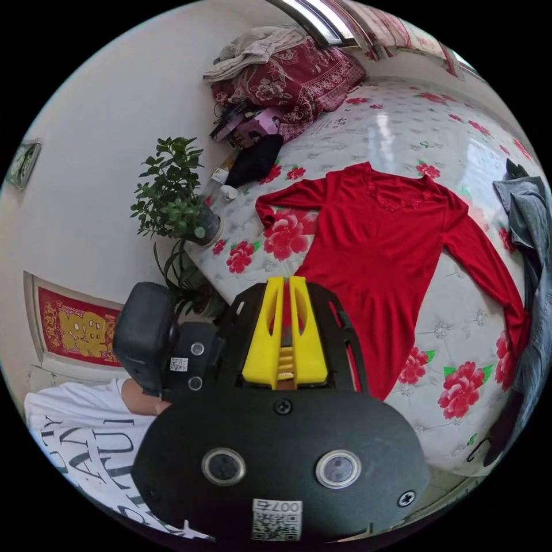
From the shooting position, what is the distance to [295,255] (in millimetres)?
475

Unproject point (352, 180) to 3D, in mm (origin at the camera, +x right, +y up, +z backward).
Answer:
(245, 323, -419)

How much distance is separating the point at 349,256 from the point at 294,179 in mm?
412

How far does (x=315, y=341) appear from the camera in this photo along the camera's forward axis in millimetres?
71

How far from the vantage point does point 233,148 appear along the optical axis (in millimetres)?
892

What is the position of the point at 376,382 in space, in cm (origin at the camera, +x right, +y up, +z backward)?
(22.0, -21.7, -26.8)

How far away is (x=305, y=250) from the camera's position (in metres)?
0.46

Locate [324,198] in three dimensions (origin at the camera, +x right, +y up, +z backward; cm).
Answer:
(15.6, 26.5, -46.1)

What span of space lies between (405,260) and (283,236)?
0.36 m

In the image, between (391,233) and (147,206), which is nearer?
(391,233)

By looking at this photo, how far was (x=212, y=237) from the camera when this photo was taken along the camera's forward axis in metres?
0.71

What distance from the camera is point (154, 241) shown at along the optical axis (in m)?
0.87

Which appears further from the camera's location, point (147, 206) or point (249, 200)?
point (249, 200)

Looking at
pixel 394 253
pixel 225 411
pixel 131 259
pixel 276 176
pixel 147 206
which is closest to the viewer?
pixel 225 411

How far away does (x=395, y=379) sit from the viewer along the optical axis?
24.8cm

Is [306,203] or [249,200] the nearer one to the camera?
[306,203]

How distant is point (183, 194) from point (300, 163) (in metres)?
0.52

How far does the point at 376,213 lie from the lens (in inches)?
14.34

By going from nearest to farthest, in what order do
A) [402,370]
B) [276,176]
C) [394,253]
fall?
[402,370], [394,253], [276,176]

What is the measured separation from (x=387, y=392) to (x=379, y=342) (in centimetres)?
11.6

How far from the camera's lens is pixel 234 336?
75mm

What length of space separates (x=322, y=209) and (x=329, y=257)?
0.16 m

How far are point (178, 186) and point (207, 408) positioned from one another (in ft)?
2.56
